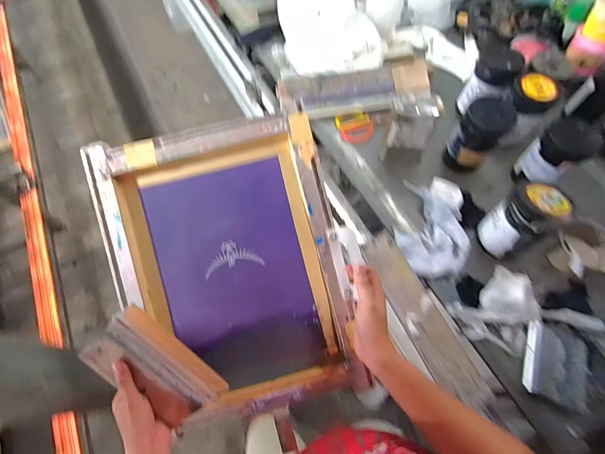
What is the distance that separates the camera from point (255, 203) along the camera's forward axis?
54.9 centimetres

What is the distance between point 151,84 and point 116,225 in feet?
6.25

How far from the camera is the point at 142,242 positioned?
0.54m

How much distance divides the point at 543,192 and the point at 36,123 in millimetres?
2281

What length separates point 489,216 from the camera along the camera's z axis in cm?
69.3

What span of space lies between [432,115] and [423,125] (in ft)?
0.19

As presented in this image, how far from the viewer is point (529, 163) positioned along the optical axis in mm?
755

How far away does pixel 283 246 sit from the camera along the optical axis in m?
0.55

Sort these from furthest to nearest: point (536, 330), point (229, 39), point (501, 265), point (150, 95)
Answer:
point (150, 95) → point (229, 39) → point (501, 265) → point (536, 330)

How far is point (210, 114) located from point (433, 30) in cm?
127.1

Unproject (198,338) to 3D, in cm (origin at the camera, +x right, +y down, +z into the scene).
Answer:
(-17.7, 18.9, 53.7)

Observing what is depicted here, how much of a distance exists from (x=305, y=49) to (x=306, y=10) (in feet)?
0.59

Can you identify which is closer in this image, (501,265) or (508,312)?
(508,312)

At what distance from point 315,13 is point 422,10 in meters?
0.36

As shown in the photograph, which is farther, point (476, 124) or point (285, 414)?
point (476, 124)

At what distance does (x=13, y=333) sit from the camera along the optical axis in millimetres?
1417

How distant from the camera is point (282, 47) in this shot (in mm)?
1020

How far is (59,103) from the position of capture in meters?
1.85

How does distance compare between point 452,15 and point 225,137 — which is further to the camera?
point 452,15

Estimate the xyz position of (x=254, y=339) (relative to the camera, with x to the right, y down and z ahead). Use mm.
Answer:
(-85, 196, 551)

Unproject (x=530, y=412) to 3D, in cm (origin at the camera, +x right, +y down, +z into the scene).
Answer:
(41.6, 33.8, 57.6)

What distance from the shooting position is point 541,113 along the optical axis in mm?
744

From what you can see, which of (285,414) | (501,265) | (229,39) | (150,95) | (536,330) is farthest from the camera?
(150,95)
